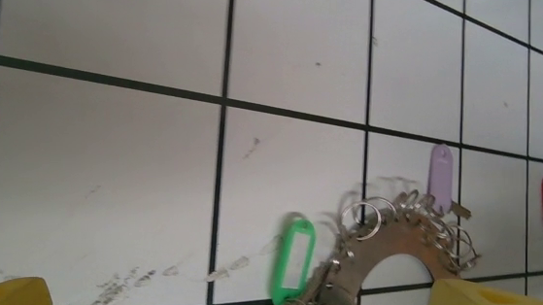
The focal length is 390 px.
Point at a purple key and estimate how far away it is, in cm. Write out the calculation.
Position in the image: (441, 175)
Edge pixels: (438, 212), (441, 144)
Size in the image = √((441 - 438)² + (212 - 144)²) = 68 px
Real size ≈ 4.8 cm
Depth = focal length × real size / size in the image = 390 × 4.8 / 68 = 27.5 cm
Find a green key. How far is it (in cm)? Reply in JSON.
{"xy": [293, 258], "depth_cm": 20.5}
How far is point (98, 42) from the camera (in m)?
0.161
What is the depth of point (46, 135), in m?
0.151
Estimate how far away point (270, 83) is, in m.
0.203
